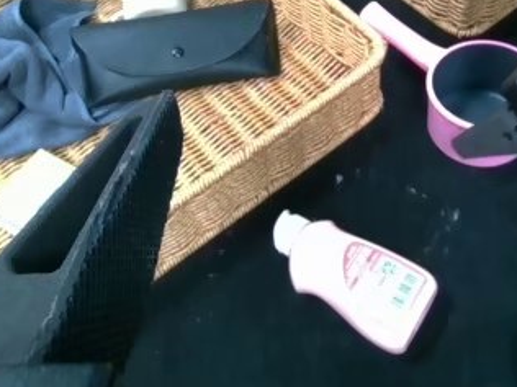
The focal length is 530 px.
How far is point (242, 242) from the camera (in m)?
0.382
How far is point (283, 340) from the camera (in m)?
0.339
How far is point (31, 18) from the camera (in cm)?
47.9
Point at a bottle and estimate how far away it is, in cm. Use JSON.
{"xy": [378, 289], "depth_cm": 32.5}
